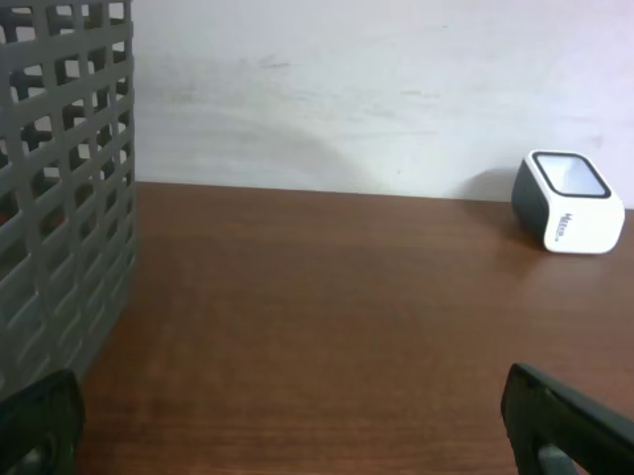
How far into the scene is the spot at pixel (465, 383), counting from the camera in cm? No need to be exact.
Answer:
around 33 centimetres
From where the camera is, is the spot at pixel (94, 432) the more distant one compared to the spot at pixel (161, 110)? Write 1 for yes and 0 for no.
Answer:
0
Is the spot at pixel (620, 195) or is the spot at pixel (515, 268) the farther one from the camera?
Answer:
the spot at pixel (620, 195)
I want the one farther from the camera, the spot at pixel (416, 293) or the spot at pixel (24, 122).
Answer:
the spot at pixel (416, 293)
So how far is the spot at pixel (416, 293) from the spot at pixel (620, 195) in cm? No need to be exact.
Answer:
around 43 centimetres
Distance, the spot at pixel (515, 268) to the spot at pixel (465, 383) in cm? No need to be exact.
Answer:
around 20 centimetres
What's the 3D distance the spot at pixel (161, 110) to the spot at pixel (24, 122) in cm? No need to be exact.
Answer:
around 43 centimetres
